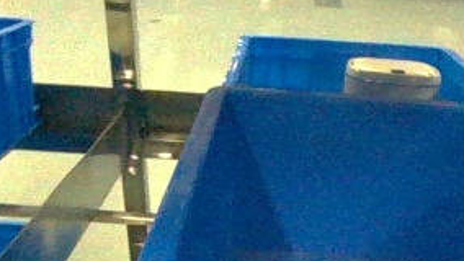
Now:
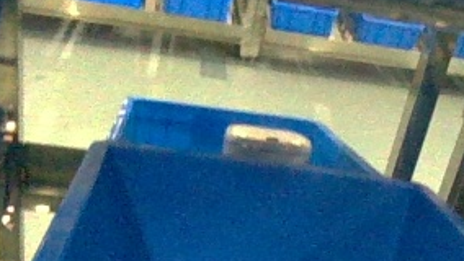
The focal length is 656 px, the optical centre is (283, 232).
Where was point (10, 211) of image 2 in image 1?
[134, 159]
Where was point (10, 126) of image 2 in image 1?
[128, 74]
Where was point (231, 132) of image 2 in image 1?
[352, 67]
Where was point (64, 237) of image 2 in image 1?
[185, 193]
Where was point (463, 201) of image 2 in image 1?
out of view
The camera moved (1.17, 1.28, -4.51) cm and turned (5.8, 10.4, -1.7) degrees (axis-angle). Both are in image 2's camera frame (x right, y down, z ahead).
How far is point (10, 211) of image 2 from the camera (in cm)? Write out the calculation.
In image 1: (134, 159)
Lens distortion: small
With the camera's turn undone = (134, 159) rotated by (-5.8, -10.4, 1.7) degrees = (5, 217)
Shift in y = 217 - 211 = 6 px, too small to triangulate
Depth by eye ≈ 104.3 cm
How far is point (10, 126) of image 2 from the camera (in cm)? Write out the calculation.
In image 1: (128, 74)
Lens distortion: small
With the camera's turn undone = (128, 74) rotated by (-5.8, -10.4, 1.7) degrees = (4, 129)
Shift in x = 4 - 10 = -6 px, too small to triangulate
Depth by eye ≈ 100.2 cm
